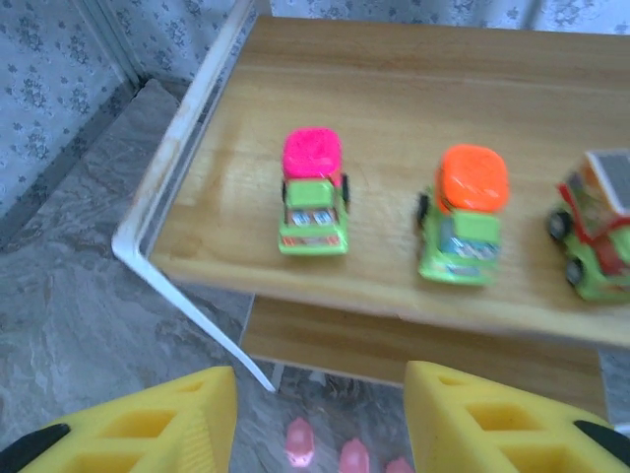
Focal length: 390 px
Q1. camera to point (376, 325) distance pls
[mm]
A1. 330

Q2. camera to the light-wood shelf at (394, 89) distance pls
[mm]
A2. 223

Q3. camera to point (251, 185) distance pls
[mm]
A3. 195

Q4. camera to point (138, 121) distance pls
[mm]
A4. 709

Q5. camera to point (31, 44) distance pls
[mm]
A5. 603

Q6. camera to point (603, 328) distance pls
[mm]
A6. 149

